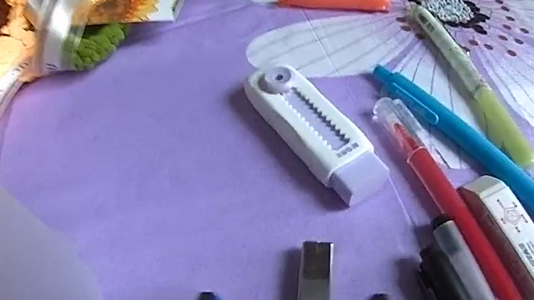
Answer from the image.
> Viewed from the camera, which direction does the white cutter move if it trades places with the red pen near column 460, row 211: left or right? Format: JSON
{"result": "right"}
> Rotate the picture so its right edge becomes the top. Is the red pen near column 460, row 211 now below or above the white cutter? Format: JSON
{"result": "above"}
